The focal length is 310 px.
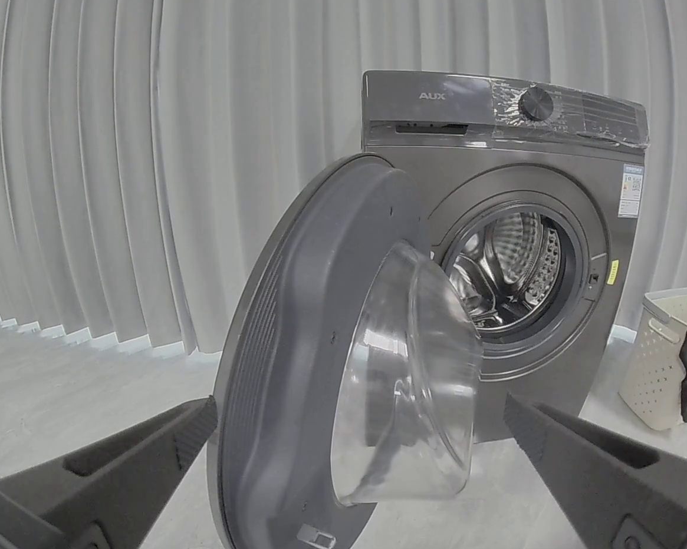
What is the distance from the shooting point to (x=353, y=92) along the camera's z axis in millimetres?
846

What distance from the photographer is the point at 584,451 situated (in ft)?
0.191

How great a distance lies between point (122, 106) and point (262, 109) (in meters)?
0.515

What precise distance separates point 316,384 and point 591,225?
2.060ft

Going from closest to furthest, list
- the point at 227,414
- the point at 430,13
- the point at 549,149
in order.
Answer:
the point at 227,414, the point at 549,149, the point at 430,13

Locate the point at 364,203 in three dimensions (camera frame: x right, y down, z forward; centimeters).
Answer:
(1.4, -5.0, 21.1)

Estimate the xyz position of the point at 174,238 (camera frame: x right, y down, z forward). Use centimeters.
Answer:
(-57.1, -11.5, 96.0)

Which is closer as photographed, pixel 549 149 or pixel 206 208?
pixel 549 149

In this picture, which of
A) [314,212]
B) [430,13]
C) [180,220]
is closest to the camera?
[314,212]

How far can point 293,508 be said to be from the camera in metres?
0.177

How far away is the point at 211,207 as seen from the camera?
96.2cm

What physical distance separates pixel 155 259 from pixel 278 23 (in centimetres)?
89.5

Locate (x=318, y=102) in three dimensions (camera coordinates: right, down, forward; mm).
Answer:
(-80, -533, 868)

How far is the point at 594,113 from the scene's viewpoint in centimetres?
42.1

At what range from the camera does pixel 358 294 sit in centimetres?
21.9

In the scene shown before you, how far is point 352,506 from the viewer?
258mm

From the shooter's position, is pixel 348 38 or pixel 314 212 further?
pixel 348 38

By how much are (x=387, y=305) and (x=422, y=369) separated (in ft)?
0.183

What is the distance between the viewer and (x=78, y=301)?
3.795 ft

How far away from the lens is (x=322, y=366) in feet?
0.605

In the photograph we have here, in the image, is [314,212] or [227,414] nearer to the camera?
[227,414]

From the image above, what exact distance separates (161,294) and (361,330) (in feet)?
3.617

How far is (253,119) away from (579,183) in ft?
2.814
